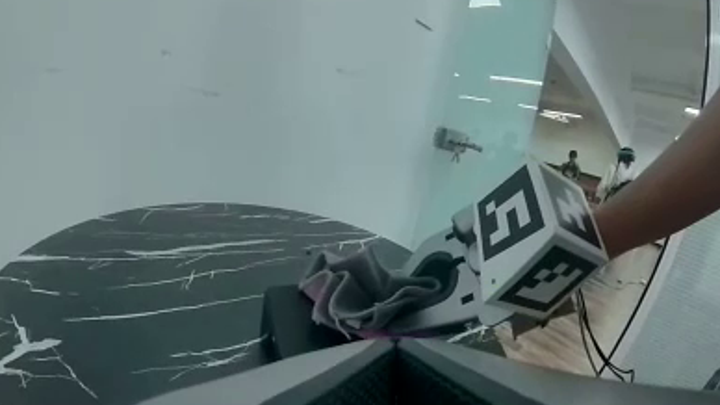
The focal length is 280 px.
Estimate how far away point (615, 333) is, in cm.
206.1
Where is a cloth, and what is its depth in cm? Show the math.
Position in the image: (355, 294)
Opposite edges: (348, 333), (381, 262)
Span in the image = sqrt((381 - 348)^2 + (333 - 262)^2) = 78 px
True span: about 7.1 cm
Depth = focal length * true span / span in the image = 280 * 7.1 / 78 = 25.5 cm
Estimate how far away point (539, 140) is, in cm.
379.8
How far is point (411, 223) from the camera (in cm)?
118.4
